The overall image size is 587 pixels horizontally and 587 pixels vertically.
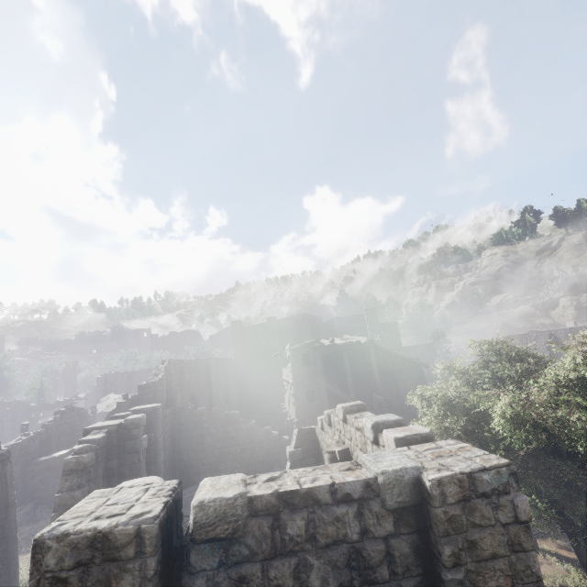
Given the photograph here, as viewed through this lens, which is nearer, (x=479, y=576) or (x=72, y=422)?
(x=479, y=576)

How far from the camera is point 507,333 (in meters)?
70.8

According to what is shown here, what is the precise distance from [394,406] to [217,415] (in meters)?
15.0

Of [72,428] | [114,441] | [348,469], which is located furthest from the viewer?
[72,428]

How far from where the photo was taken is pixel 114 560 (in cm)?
325

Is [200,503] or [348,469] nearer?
[200,503]

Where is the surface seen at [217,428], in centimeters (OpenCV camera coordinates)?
(-551, 985, 2138)

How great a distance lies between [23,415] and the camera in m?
39.2

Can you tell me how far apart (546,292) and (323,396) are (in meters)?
85.3

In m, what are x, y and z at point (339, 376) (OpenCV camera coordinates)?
(4.07, 7.30, 25.81)

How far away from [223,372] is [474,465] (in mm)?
31542

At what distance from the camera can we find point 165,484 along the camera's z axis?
442 centimetres

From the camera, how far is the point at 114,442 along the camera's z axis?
12.2 m

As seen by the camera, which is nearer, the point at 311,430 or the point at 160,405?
the point at 311,430

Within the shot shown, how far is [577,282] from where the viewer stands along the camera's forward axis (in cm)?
6838

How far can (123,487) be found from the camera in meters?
4.46

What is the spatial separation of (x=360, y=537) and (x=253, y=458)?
19.7 meters

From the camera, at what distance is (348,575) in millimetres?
3734

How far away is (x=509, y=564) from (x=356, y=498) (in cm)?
200

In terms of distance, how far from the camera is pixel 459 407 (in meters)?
9.92

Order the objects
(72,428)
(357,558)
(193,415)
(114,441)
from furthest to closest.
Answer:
1. (72,428)
2. (193,415)
3. (114,441)
4. (357,558)

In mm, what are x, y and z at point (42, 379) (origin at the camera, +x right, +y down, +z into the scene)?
(-39930, 13651, 46719)

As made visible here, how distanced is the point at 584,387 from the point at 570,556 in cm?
869
